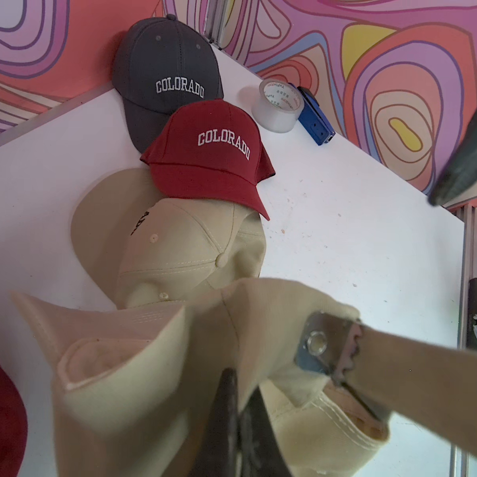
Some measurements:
> After exchanging the positions of the red cap seen at 206,158 and the tape roll seen at 280,103, would the camera see the tape roll seen at 280,103 as the nearer of the two?
Yes
> From the camera's view, can you rule out the tape roll seen at 280,103 being to the left of the red cap seen at 206,158?
Yes
> Would a gripper moving from the red cap seen at 206,158 to the tape roll seen at 280,103 need to go rightward in the frame?
Yes
